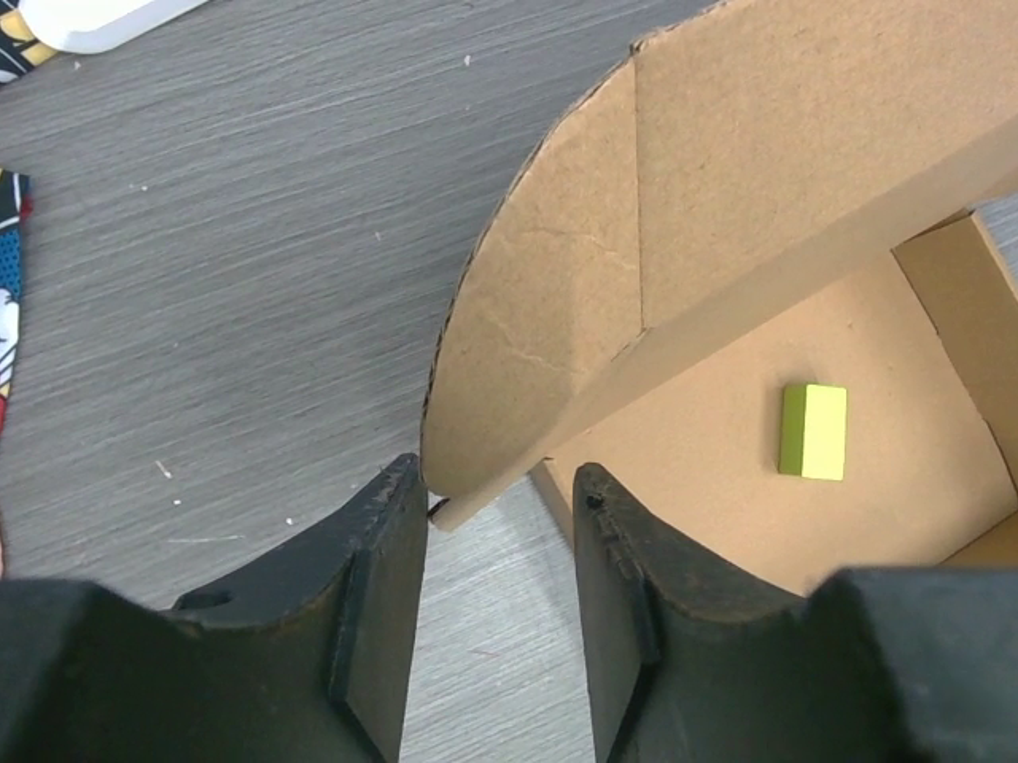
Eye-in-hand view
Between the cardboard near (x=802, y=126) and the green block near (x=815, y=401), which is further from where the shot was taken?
The green block
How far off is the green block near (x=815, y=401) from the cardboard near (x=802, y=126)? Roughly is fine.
11 in
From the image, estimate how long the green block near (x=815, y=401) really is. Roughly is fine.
2 in
